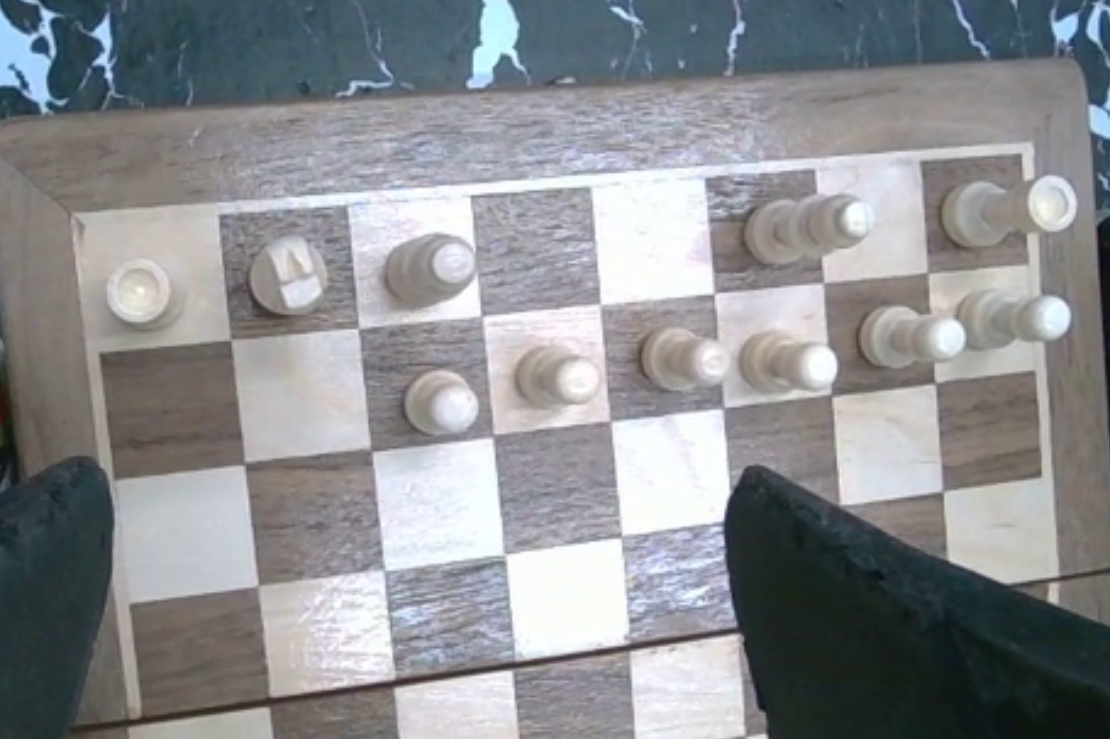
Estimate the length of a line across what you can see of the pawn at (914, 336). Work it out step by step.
Real size: about 2.6 cm
Edge pixels: (859, 336), (964, 336)
Size in the image = 964 - 859 = 105 px
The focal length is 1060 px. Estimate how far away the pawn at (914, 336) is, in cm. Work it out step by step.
Distance = focal length * real size / size in the image = 1060 * 2.6 / 105 = 26.2 cm
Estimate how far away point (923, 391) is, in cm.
28.1
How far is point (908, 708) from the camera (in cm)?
9.3
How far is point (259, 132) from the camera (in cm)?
25.0
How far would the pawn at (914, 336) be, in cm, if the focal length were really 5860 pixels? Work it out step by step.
Distance = focal length * real size / size in the image = 5860 * 2.6 / 105 = 145.1 cm
